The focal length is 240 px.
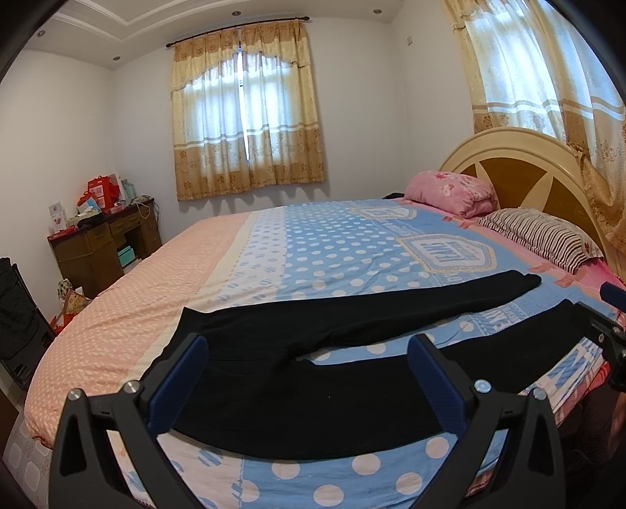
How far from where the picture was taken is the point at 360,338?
14.39 inches

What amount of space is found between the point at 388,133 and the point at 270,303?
2326 mm

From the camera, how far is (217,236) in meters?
1.044

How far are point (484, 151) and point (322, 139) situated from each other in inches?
59.70

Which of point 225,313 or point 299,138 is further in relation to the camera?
point 299,138

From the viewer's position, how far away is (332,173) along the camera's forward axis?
2.255m

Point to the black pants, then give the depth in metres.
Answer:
[313,407], 0.260 metres

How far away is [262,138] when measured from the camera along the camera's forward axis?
2.036 meters

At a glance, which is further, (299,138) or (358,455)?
(299,138)

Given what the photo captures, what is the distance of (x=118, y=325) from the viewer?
1.338ft

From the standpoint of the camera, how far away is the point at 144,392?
0.202 feet

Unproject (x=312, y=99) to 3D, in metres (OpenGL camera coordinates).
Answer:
(0.069, 1.620, -1.897)

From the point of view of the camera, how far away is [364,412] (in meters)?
0.247

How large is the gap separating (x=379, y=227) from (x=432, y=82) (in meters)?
1.626

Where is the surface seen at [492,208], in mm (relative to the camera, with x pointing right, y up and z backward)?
(1089, 339, -1043)

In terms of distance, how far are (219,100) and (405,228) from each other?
2.153 meters

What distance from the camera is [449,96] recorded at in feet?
4.004

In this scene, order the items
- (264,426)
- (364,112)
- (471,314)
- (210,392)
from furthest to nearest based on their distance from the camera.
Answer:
1. (364,112)
2. (471,314)
3. (210,392)
4. (264,426)
